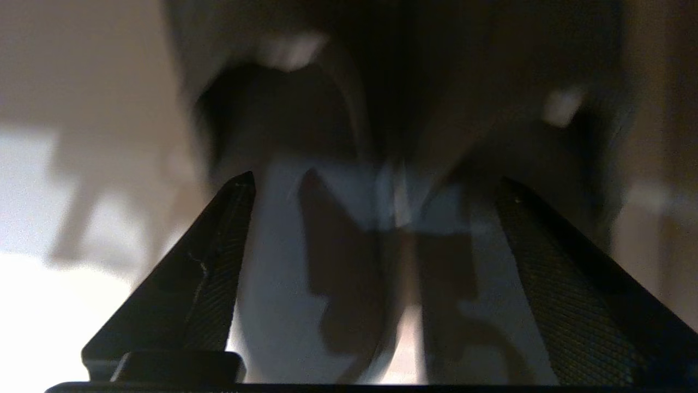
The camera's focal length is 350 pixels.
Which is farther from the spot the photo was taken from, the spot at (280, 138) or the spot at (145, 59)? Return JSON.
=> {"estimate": "spot at (145, 59)"}
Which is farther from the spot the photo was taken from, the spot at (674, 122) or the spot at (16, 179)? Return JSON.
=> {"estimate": "spot at (16, 179)"}
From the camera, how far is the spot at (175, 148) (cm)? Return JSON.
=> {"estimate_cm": 16.8}
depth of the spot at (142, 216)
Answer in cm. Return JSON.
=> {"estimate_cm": 16.9}
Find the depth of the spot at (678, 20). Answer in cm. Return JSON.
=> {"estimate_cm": 14.8}
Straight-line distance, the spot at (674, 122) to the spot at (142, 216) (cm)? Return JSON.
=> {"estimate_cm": 24.3}
